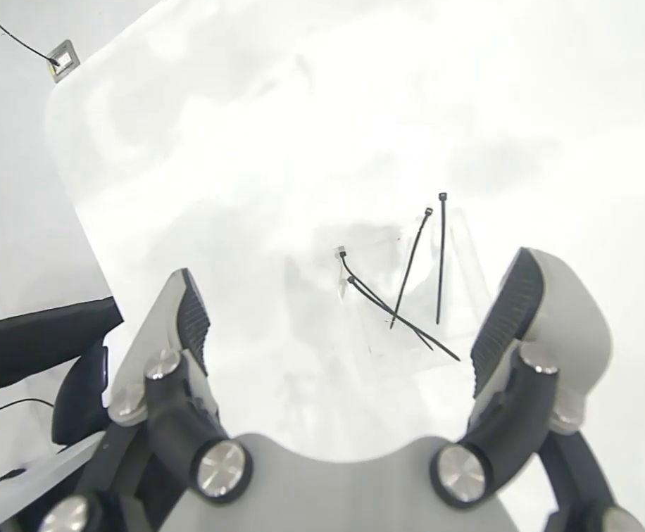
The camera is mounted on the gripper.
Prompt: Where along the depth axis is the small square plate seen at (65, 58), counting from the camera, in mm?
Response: I'd estimate 1167 mm.

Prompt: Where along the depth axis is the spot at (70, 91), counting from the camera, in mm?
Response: I'd estimate 304 mm.

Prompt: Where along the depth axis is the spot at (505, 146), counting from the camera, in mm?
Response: I'd estimate 213 mm.

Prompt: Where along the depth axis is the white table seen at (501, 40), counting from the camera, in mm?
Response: I'd estimate 212 mm.

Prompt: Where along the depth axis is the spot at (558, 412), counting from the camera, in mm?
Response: I'd estimate 71 mm.

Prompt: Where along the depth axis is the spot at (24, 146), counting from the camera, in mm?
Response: I'd estimate 1212 mm.

